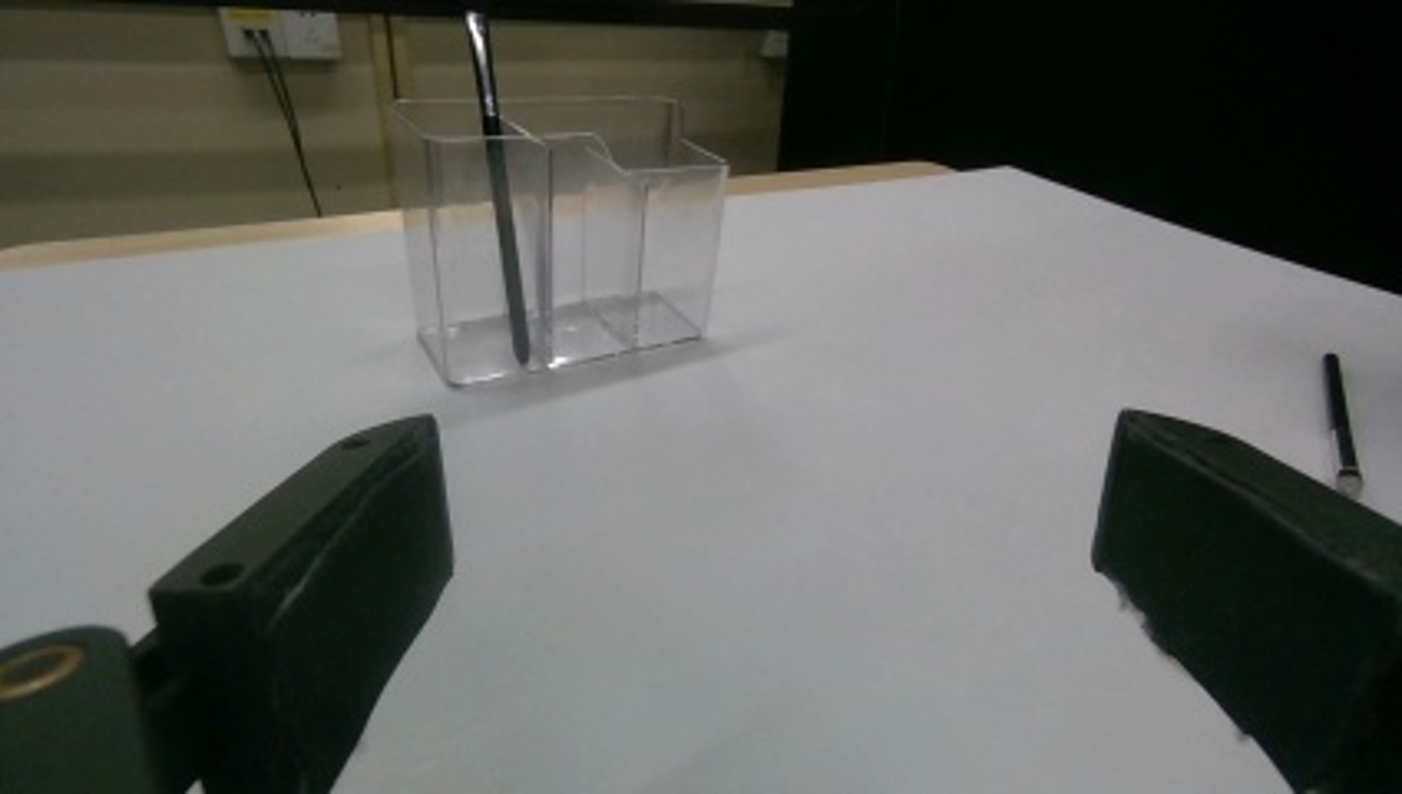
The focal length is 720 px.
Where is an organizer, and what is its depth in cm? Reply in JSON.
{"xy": [616, 183], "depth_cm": 28.2}
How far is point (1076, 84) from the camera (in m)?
1.158
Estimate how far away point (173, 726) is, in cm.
5.4
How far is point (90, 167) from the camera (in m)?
1.165
